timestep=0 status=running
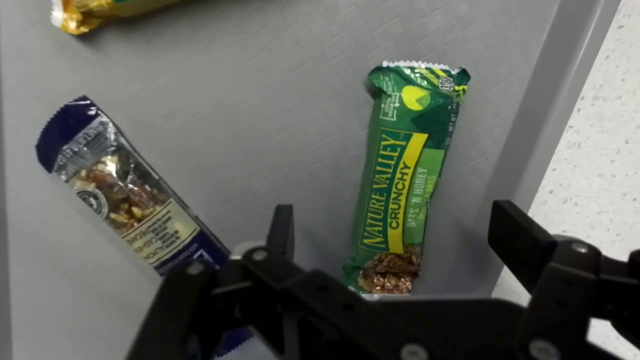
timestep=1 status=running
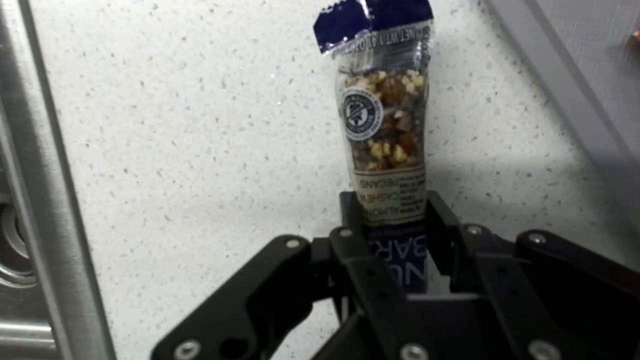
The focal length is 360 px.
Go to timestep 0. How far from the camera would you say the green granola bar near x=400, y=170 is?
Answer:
18.2 centimeters
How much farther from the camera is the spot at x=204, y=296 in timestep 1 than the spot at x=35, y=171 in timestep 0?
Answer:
4.0 centimeters
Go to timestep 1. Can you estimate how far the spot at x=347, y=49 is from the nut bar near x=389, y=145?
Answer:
3.9 centimeters
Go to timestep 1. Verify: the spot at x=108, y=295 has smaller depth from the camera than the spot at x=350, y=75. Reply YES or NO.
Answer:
NO
